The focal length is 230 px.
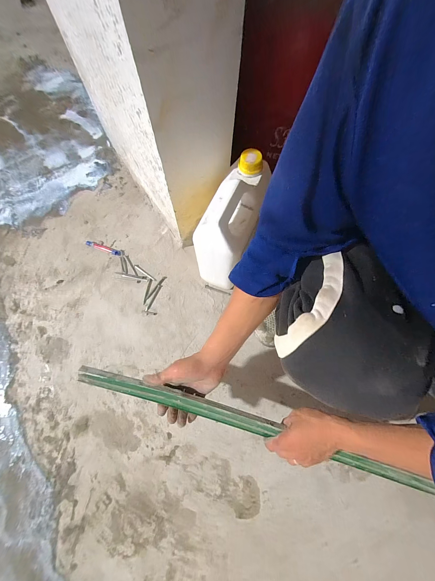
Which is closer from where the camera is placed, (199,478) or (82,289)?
(199,478)

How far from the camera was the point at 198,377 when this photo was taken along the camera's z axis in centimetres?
37.1

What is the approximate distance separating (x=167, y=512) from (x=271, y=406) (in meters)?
0.298

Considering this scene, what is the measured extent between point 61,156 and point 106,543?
41.36 inches

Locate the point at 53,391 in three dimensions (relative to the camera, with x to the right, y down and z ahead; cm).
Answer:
(-38.5, 23.6, 53.6)

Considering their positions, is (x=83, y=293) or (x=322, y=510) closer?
(x=322, y=510)

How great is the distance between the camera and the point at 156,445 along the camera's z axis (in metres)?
0.502

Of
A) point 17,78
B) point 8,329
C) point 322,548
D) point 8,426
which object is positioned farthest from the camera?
point 17,78

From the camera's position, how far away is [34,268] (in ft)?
2.093

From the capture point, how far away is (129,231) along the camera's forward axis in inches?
26.73

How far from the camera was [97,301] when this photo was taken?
0.608 metres

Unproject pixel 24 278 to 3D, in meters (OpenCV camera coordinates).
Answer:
(-0.530, -0.033, 0.627)

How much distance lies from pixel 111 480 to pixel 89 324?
0.347 m

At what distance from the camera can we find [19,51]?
3.218 feet

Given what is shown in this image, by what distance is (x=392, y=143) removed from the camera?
0.148 meters

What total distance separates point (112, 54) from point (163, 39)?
104mm

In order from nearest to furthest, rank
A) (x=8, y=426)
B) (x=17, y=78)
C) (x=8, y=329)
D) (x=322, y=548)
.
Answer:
(x=322, y=548) → (x=8, y=426) → (x=8, y=329) → (x=17, y=78)

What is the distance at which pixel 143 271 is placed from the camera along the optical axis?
634mm

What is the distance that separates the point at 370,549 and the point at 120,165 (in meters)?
1.158

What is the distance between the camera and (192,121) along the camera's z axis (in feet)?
1.188

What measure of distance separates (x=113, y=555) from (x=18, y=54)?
1.710 meters

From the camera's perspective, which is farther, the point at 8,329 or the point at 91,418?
the point at 8,329

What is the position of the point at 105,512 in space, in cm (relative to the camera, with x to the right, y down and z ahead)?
(-22.7, 44.9, 46.3)
